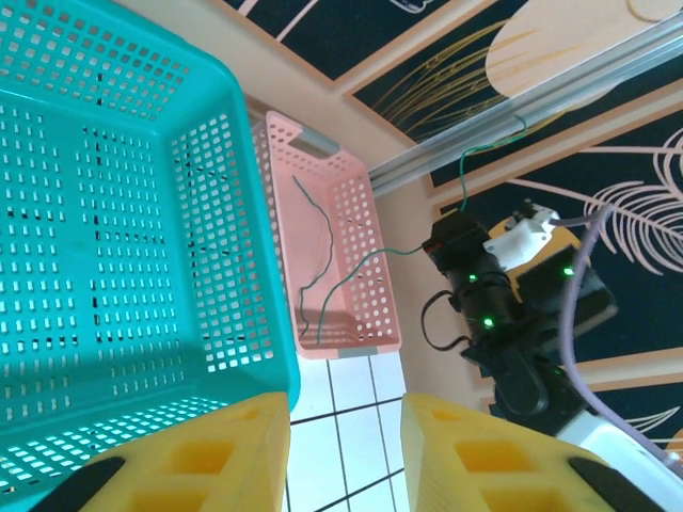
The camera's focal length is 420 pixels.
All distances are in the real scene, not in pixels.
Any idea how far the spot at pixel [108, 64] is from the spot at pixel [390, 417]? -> 573 mm
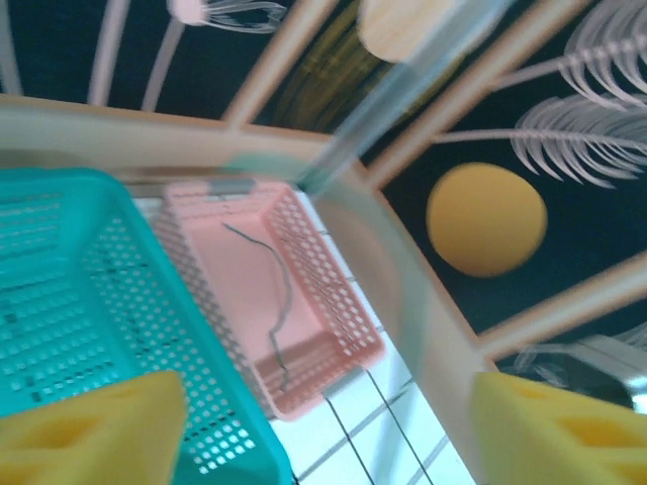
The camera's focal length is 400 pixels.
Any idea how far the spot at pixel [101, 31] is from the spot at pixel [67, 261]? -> 226 mm
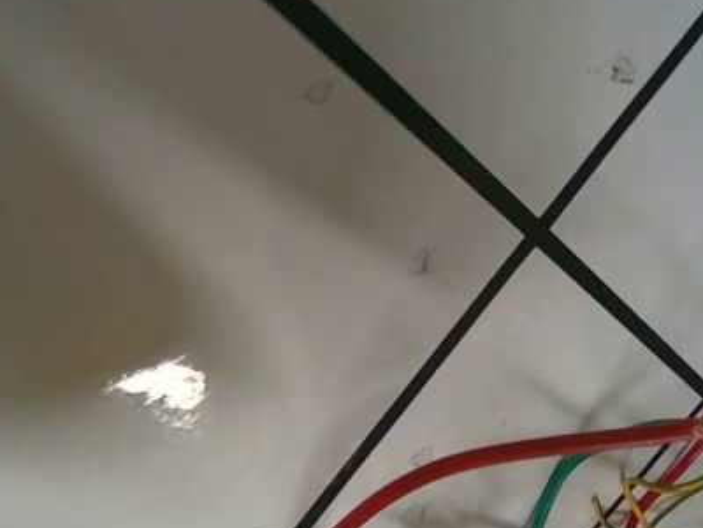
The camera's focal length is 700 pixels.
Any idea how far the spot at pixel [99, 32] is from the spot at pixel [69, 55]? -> 4 mm
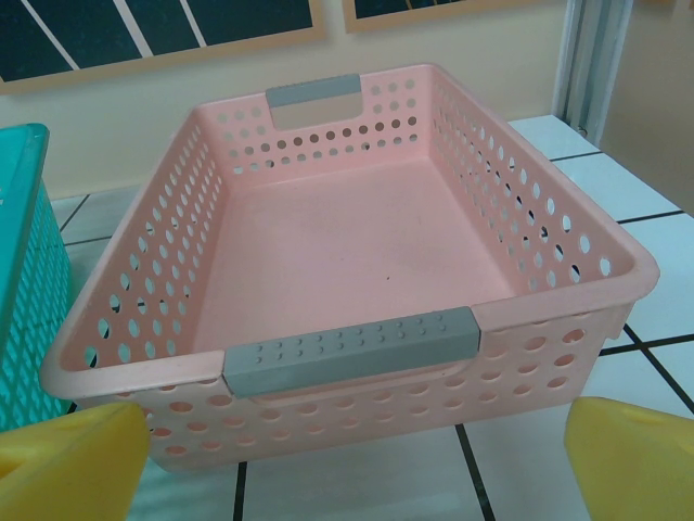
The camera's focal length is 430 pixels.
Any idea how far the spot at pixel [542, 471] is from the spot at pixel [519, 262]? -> 111 mm
